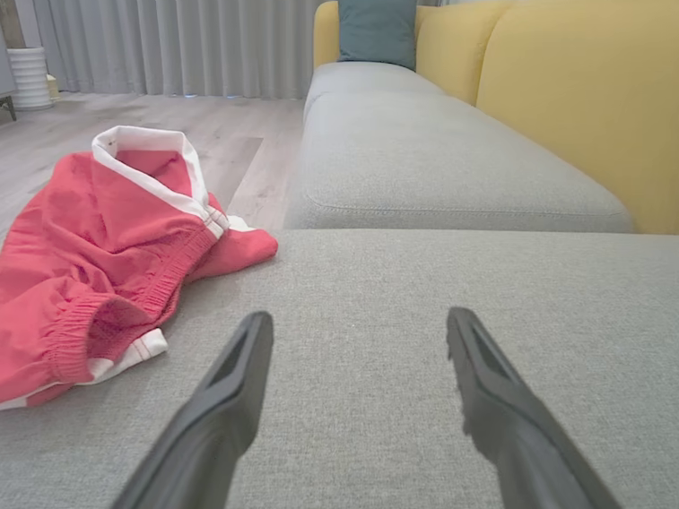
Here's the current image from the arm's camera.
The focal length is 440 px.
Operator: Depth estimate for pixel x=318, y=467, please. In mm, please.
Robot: roughly 216 millimeters
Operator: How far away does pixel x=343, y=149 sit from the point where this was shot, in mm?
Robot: roughly 843 millimeters
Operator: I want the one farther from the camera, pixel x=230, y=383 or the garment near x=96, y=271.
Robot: the garment near x=96, y=271
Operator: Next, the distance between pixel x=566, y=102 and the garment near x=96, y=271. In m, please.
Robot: roughly 1.032 meters
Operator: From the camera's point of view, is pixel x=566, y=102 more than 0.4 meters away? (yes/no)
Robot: yes
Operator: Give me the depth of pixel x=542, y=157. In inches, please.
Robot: roughly 34.1 inches
